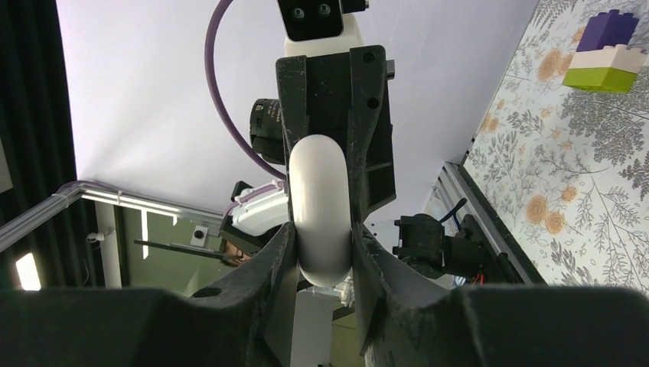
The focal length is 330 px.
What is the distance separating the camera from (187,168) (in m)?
0.853

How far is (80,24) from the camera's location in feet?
2.294

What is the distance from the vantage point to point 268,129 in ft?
1.028

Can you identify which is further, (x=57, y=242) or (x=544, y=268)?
(x=57, y=242)

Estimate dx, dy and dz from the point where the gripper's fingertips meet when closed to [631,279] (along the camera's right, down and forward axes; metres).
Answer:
(0.281, 0.067, 0.153)

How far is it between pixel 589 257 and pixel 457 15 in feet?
1.684

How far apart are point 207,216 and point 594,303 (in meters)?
0.942

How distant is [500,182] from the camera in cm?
54.7

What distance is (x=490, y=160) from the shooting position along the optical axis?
0.595 meters

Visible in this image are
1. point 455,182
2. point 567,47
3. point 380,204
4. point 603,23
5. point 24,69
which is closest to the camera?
point 380,204

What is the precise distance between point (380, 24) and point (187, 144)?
20.89 inches

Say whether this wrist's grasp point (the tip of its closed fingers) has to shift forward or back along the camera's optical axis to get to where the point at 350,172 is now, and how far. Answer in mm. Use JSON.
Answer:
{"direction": "forward", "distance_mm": 20}

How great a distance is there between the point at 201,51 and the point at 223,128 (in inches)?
6.92

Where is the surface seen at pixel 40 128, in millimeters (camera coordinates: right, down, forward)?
(-1608, -333, 1834)

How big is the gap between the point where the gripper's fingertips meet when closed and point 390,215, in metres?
0.756

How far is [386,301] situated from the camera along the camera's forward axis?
0.062 meters

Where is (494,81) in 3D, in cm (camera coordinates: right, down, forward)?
(35.6, -22.7, 70.4)

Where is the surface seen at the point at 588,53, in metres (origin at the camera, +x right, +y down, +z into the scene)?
(0.296, -0.153, 0.372)

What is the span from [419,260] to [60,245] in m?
3.181

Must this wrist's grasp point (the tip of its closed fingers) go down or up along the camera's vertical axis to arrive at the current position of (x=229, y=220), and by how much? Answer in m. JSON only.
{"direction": "down", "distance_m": 0.032}

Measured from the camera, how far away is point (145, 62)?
730mm

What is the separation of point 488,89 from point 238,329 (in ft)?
2.595

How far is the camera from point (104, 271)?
119.30 inches

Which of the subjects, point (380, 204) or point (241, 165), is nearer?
point (380, 204)

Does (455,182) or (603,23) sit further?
(455,182)

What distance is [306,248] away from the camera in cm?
13.2

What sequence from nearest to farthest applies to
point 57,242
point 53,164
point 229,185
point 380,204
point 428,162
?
point 380,204 → point 428,162 → point 229,185 → point 53,164 → point 57,242
